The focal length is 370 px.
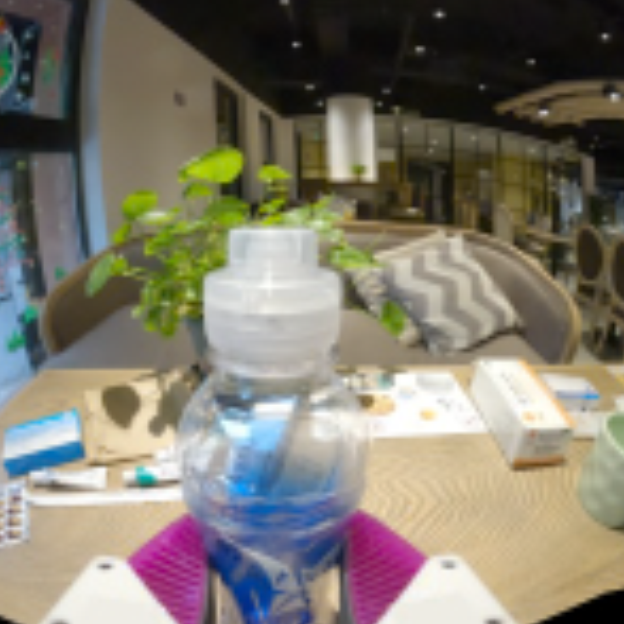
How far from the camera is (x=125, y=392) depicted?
0.392m

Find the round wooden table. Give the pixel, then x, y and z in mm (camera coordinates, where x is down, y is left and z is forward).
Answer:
(481, 520), at (176, -156, 265)

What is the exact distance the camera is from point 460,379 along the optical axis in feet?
1.670

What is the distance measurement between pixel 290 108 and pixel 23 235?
5.369m

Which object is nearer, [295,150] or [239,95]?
[239,95]

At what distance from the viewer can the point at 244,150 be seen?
4216 millimetres

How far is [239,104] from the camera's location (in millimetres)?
3950

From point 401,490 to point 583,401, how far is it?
334 mm

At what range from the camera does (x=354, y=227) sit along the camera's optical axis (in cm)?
149.2

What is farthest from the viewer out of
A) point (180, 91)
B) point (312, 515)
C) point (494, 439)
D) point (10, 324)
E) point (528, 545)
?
point (180, 91)

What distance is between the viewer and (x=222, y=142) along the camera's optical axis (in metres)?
3.504

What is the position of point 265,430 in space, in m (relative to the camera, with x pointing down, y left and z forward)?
(0.029, 0.011, 0.086)

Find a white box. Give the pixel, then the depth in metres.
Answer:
(520, 409), 0.340 metres

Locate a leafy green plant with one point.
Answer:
(193,239)

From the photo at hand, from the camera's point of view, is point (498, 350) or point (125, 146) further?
point (125, 146)

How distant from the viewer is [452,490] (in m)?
0.304

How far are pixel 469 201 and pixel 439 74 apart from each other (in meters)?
2.279

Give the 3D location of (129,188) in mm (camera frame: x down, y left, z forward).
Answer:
(-709, 972, 1782)

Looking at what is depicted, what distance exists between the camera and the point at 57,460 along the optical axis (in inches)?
12.10

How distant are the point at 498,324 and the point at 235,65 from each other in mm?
3867

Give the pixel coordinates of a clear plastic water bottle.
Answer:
(269, 443)
